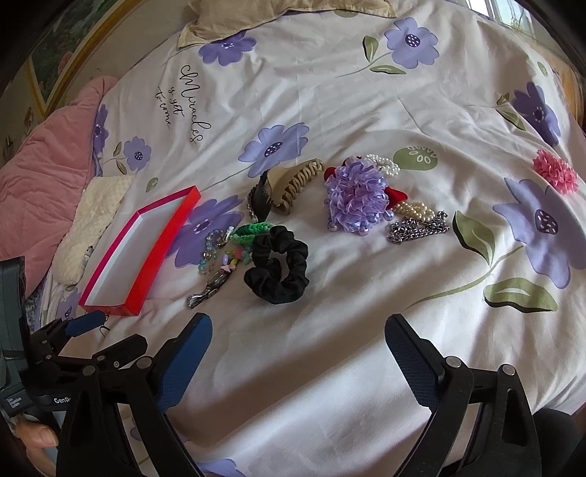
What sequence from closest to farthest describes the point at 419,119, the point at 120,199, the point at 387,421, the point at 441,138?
the point at 387,421 < the point at 441,138 < the point at 419,119 < the point at 120,199

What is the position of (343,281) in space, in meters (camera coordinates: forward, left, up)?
(0.193, -0.040, -0.026)

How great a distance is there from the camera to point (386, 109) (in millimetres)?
388

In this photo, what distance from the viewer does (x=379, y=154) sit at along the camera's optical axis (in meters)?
0.312

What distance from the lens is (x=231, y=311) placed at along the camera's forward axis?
20.4cm

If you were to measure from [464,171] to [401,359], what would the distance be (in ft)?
0.914

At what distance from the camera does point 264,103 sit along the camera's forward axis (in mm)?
484

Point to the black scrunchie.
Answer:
(278, 264)

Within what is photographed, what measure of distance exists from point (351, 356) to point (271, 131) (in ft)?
1.629

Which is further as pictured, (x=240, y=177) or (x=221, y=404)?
(x=240, y=177)

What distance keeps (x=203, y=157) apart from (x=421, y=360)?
59.0 centimetres

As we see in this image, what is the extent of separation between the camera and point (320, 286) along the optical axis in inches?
7.91

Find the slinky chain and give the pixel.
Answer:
[418, 228]

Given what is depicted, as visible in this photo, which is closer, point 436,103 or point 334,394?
point 334,394

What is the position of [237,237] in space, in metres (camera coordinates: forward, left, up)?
(0.281, 0.076, 0.018)

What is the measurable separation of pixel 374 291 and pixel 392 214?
10.6cm

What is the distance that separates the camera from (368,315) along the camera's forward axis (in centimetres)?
15.7

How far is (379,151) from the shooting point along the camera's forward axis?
314 mm

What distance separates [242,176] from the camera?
445 mm
